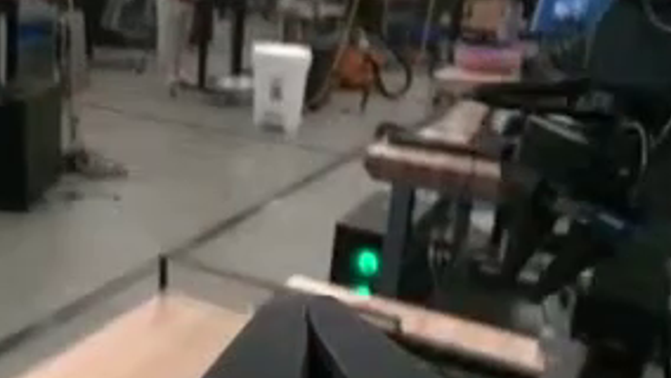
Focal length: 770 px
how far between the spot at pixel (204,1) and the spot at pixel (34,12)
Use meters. ~1.419 meters
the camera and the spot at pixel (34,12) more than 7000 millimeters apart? Nope
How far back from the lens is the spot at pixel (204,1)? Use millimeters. ~5533 millimeters
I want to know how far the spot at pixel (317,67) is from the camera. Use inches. ~227.1 inches
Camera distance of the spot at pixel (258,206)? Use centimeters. ~391.6 centimeters
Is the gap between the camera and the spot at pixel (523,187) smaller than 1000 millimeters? Yep
